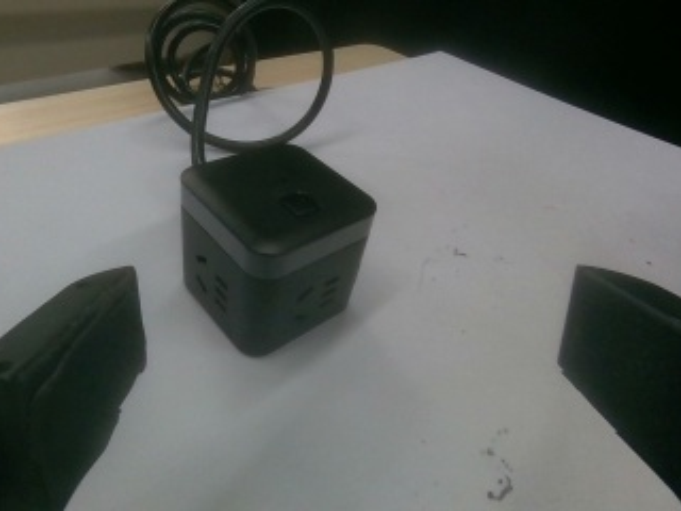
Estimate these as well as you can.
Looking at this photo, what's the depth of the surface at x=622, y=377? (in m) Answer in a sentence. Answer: Looking through the camera, the surface at x=622, y=377 is about 0.075 metres away.
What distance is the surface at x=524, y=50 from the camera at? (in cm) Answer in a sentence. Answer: Seen from the camera, the surface at x=524, y=50 lies at a depth of 63.1 centimetres.
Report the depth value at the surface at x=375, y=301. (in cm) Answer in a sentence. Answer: From where the picture was taken, the surface at x=375, y=301 is about 22.4 centimetres away.
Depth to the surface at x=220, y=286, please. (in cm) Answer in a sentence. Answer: The range from the camera to the surface at x=220, y=286 is 17.6 centimetres.
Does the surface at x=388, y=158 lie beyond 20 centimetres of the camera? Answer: yep
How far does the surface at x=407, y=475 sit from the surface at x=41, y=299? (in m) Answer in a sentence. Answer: Measured point to point, the surface at x=41, y=299 and the surface at x=407, y=475 are 0.161 metres apart.
